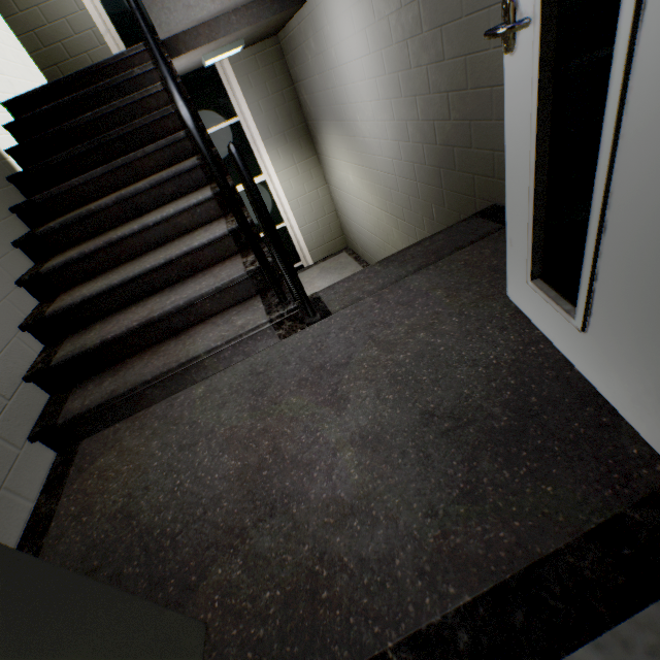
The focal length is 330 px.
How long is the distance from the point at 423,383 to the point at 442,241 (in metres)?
1.13

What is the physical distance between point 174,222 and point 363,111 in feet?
7.63

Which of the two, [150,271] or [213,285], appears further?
[150,271]

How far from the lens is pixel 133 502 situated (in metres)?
1.35

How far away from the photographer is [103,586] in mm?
697

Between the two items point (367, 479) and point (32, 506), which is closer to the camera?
point (367, 479)

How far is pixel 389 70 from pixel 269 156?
10.5 ft

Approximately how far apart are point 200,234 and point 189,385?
0.96 meters

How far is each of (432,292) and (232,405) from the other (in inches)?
45.8

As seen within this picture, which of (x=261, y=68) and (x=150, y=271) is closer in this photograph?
(x=150, y=271)

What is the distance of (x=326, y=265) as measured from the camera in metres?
6.30

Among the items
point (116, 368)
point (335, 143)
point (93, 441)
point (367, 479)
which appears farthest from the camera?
point (335, 143)

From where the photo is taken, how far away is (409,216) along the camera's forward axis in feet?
11.4

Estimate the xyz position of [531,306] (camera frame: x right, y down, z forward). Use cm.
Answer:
(80, -9, 132)

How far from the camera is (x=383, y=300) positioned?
5.98 ft

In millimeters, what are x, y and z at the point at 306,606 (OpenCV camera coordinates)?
(-63, 749, 892)

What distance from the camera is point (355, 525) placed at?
100cm

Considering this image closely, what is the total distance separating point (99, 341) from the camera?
182 centimetres

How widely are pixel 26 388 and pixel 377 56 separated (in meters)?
3.36

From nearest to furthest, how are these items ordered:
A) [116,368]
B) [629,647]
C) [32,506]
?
[629,647], [32,506], [116,368]

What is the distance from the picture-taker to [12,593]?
0.55 meters

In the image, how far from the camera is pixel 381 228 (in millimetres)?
4430

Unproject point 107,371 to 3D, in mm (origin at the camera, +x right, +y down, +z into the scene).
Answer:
(-1278, 240, 1898)
